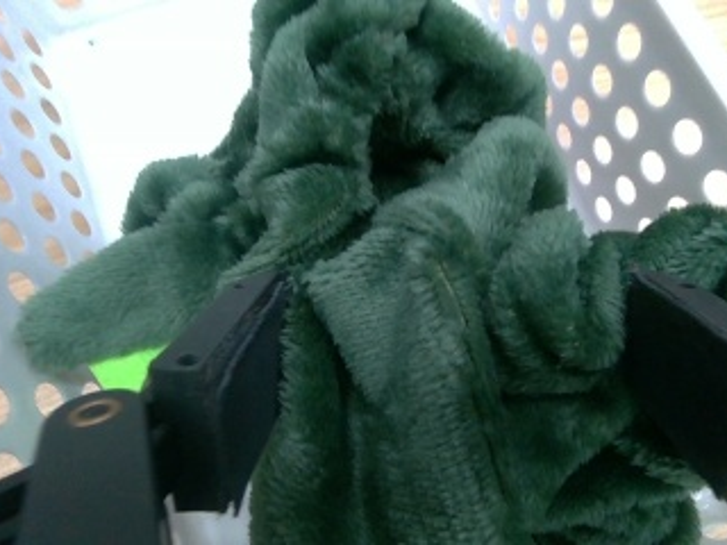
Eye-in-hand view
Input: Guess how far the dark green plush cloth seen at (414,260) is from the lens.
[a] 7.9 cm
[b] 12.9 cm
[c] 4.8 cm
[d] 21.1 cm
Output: a
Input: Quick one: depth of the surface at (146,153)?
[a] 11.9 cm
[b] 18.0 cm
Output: b
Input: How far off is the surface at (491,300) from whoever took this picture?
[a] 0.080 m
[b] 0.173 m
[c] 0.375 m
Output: a
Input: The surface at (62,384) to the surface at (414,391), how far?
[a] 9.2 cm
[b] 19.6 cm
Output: a
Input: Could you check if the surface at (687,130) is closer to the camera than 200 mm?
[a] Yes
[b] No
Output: a
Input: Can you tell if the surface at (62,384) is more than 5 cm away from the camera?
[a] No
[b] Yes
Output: b
